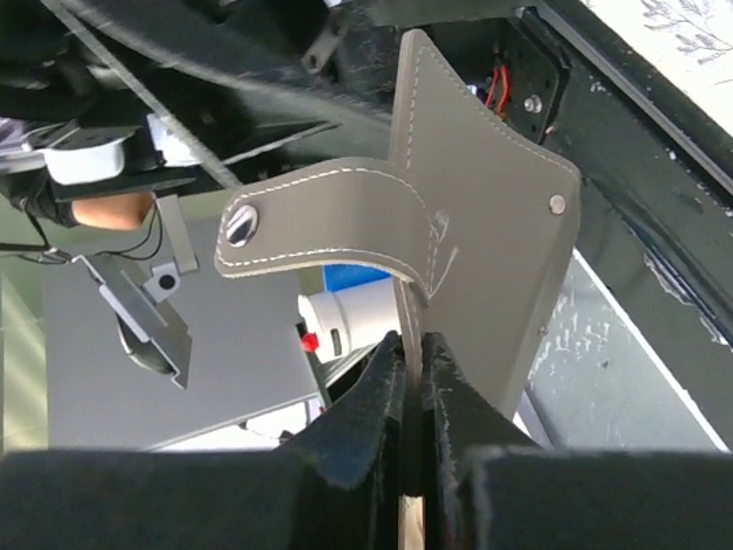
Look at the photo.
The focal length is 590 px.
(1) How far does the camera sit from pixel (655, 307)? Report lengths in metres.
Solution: around 0.377 m
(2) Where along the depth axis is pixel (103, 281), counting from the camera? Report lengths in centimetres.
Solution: around 71.2 cm
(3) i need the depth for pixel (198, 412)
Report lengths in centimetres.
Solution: around 236.4 cm
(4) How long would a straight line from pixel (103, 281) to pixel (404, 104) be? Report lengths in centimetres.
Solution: around 65.8 cm
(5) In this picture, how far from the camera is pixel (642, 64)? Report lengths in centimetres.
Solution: around 33.9 cm
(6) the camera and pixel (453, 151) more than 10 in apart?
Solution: no
